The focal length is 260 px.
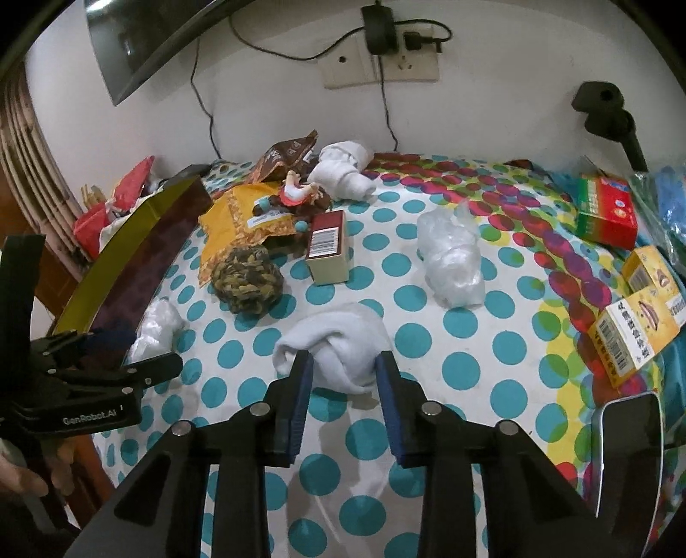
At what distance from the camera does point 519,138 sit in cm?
25.8

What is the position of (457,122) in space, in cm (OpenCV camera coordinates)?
(16.0, -23.5, 28.7)

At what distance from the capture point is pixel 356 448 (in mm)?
129

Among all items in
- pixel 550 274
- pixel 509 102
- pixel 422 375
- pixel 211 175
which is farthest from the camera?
pixel 211 175

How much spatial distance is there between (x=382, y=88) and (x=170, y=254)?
1.210 feet

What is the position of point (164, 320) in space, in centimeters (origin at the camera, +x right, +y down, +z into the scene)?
(-15.5, 2.5, 19.1)

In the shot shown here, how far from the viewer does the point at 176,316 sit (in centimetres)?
20.4

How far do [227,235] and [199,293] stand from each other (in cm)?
6.7

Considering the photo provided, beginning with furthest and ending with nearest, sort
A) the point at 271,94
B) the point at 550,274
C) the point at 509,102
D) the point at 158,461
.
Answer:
the point at 271,94
the point at 509,102
the point at 550,274
the point at 158,461

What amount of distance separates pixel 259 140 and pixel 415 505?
568 millimetres

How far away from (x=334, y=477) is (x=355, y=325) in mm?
87

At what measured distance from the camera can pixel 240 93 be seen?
362mm

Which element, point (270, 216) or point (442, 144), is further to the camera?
point (442, 144)

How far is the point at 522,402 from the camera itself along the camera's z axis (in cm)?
11.9

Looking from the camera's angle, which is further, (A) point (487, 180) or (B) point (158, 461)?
(A) point (487, 180)

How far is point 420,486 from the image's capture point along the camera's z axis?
10.7 centimetres

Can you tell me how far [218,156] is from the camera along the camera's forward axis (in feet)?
1.674

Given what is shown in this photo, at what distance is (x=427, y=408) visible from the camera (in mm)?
76

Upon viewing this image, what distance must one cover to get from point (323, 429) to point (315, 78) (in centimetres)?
44.3

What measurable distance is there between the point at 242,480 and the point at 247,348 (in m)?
0.150

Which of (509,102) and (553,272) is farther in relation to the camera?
(509,102)

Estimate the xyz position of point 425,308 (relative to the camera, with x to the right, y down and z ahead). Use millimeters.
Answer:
(58, 12, 179)

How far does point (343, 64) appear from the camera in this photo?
272mm
